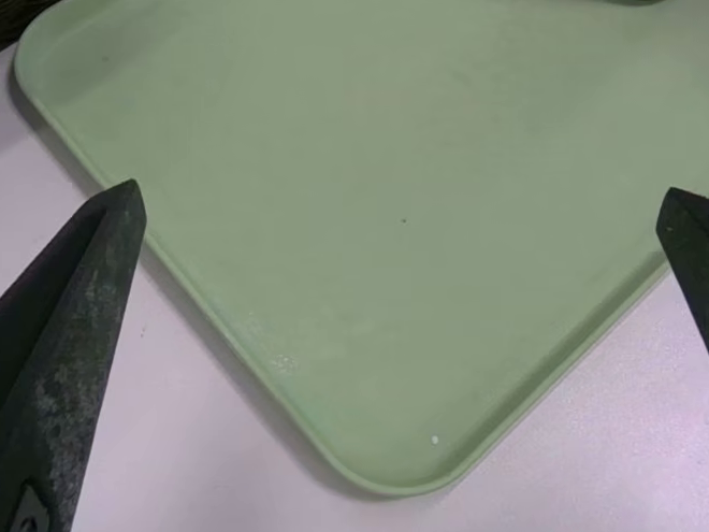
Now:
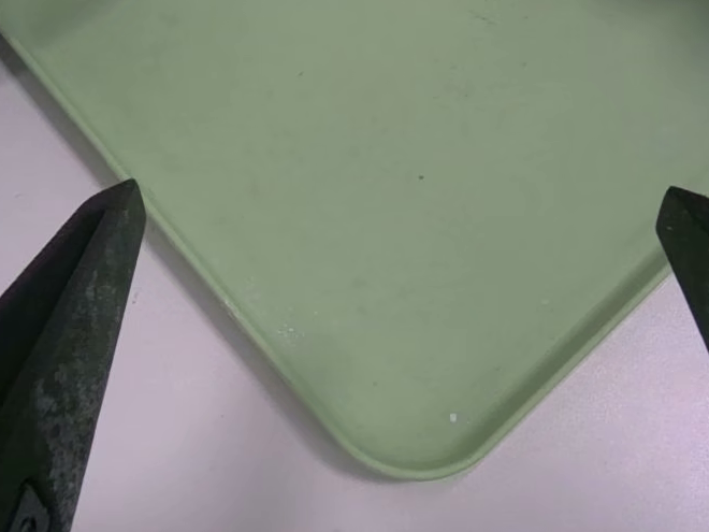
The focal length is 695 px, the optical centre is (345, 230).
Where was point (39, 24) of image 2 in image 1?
[58, 85]
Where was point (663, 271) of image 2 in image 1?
[633, 296]
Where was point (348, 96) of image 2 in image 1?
[337, 146]
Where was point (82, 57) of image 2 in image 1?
[96, 114]
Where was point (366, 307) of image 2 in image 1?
[354, 337]
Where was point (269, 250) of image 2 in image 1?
[264, 286]
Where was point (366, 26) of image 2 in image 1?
[354, 84]
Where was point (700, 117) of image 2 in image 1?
[661, 162]
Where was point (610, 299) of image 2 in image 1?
[580, 328]
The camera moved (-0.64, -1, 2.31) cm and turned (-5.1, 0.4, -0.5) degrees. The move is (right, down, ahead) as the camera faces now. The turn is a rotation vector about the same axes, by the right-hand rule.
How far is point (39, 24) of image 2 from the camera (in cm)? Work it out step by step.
Match in image 1: (58, 85)
Lens distortion: small
With the camera's turn undone = (58, 85) rotated by (5.1, -0.4, 0.5) degrees = (47, 16)
Parallax in x = 47 - 39 = 8 px, too small to triangulate
Depth by eye ≈ 28.2 cm
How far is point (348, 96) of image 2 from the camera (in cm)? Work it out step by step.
Match in image 1: (337, 146)
Lens distortion: small
With the camera's turn undone = (337, 146) rotated by (5.1, -0.4, 0.5) degrees = (333, 82)
Parallax in x = 333 - 348 = -15 px
Pixels from centre = 333 - 345 = -12 px
Depth = (focal length · move right - pixels from centre · move ahead) / parallax = (695 · (-0.64) - (-12) · 2.31) / (-15) = (-444.8 - (-27.72)) / (-15) = -417.08 / (-15) = 27.8 cm
